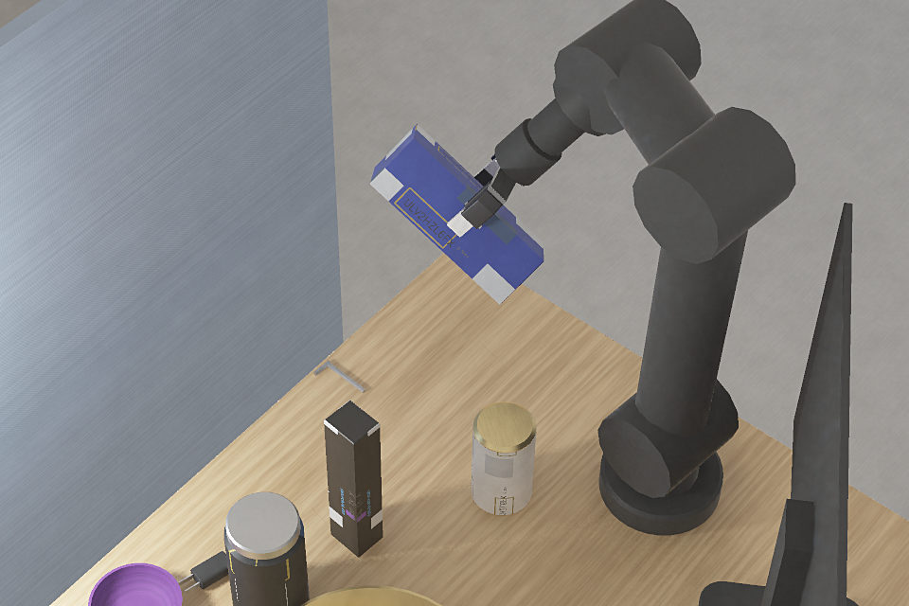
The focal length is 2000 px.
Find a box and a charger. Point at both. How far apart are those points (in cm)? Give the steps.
Box: pixel (440, 199), depth ≈ 211.0 cm
Charger: pixel (207, 572), depth ≈ 207.7 cm
Difference across the image ≈ 45.8 cm
Depth difference = 211.0 - 207.7 = 3.3 cm
Distance = sqrt(difference across the image^2 + depth difference^2) = sqrt(45.8^2 + 3.3^2) = 45.9 cm
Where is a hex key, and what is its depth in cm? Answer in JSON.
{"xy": [339, 373], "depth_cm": 226.6}
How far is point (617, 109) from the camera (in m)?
1.93
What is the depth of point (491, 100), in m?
3.52
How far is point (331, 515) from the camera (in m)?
2.10
